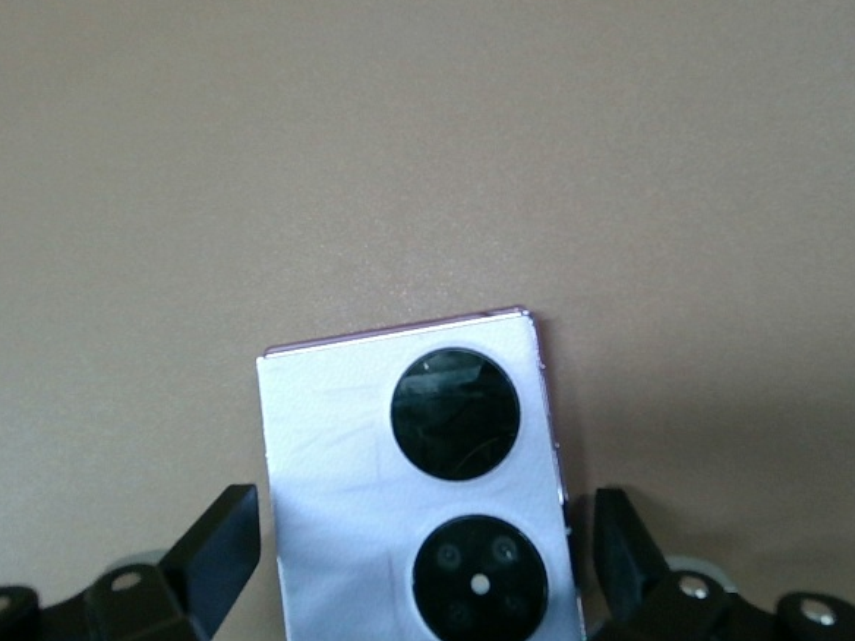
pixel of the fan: not visible
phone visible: yes
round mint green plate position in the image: not in view
